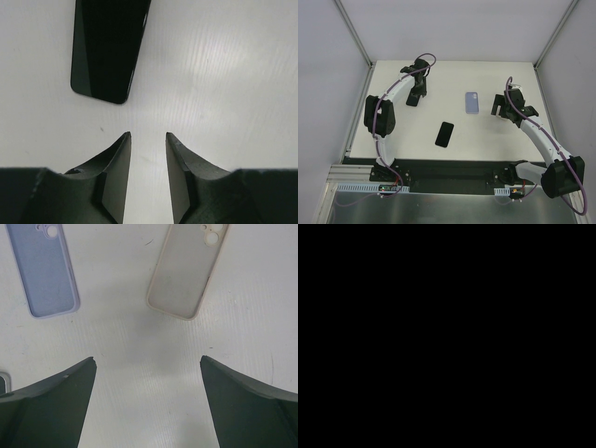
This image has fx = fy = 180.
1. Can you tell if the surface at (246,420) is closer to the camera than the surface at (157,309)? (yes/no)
Yes
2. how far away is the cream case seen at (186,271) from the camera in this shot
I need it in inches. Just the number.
9.8
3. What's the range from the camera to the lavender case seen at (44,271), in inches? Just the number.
10.3
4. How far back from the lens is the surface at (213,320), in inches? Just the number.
10.2
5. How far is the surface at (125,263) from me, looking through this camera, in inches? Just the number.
10.0
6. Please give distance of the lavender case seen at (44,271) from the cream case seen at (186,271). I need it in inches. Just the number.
8.1
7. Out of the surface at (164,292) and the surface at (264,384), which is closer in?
surface at (264,384)
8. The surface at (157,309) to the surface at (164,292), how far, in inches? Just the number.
1.0
